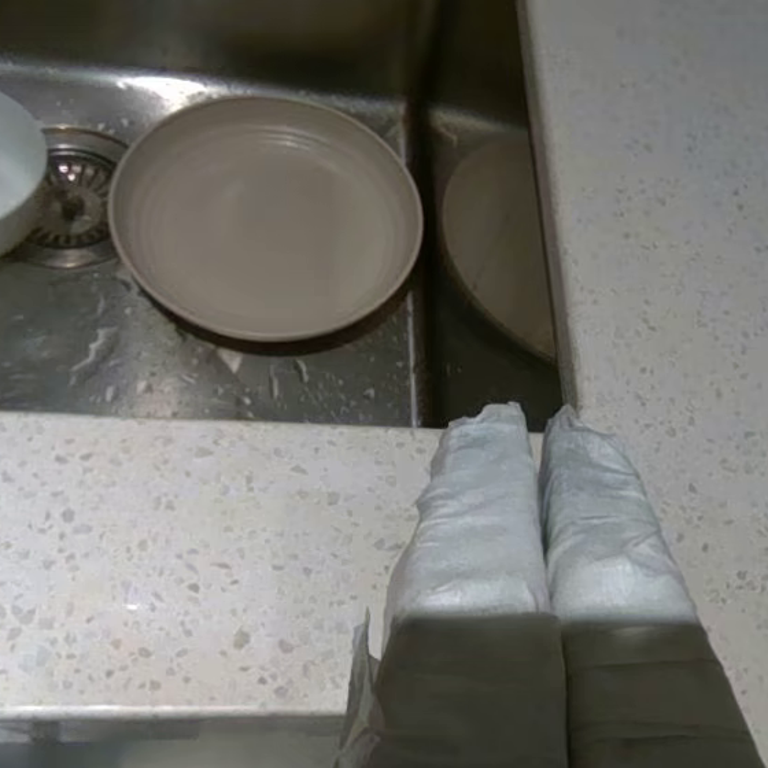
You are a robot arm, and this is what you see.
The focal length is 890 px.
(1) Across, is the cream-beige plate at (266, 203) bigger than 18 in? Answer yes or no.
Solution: No
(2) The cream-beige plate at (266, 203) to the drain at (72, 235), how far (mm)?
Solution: 128 mm
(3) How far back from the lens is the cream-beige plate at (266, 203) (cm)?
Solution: 60.3 cm
